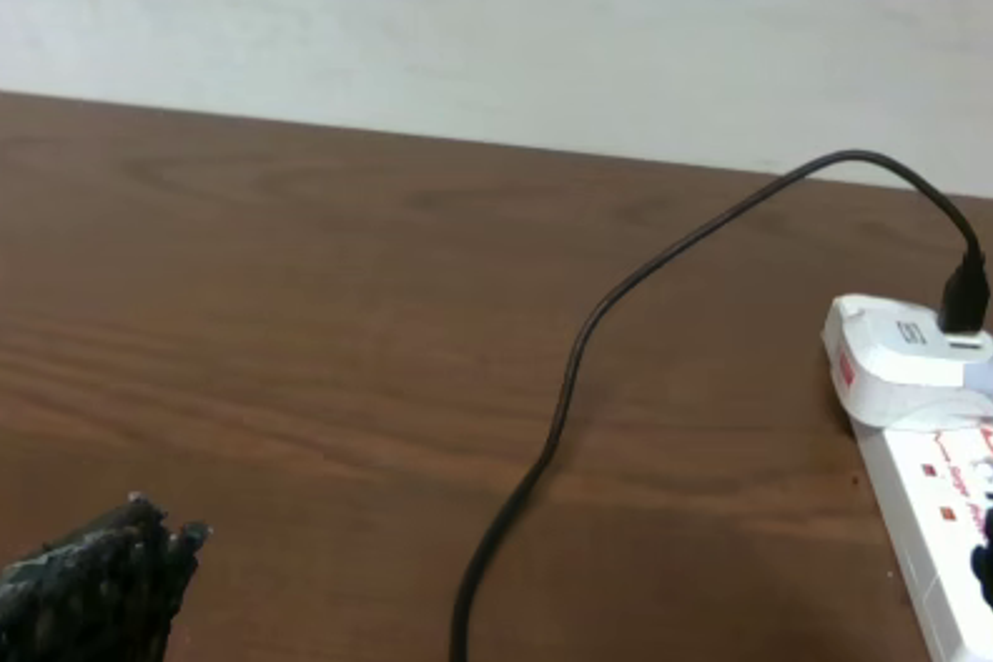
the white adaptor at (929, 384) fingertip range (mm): 271
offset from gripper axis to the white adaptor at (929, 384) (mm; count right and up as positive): 146, -104
